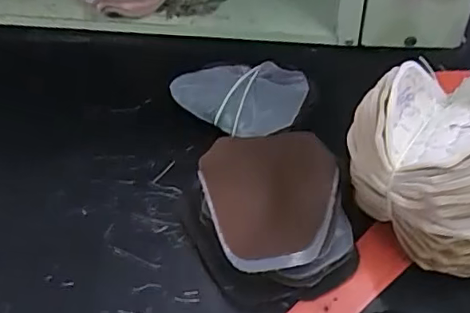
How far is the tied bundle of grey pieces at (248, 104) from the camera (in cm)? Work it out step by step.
Endpoints: (170, 93), (309, 83)
Physical size: about 10.7 cm
Apparent size = sqrt((309 - 170)^2 + (93 - 83)^2) = 139 px
Focal length: about 560 px
Distance from the camera = focal length * physical size / apparent size = 560 * 10.7 / 139 = 43.1 cm
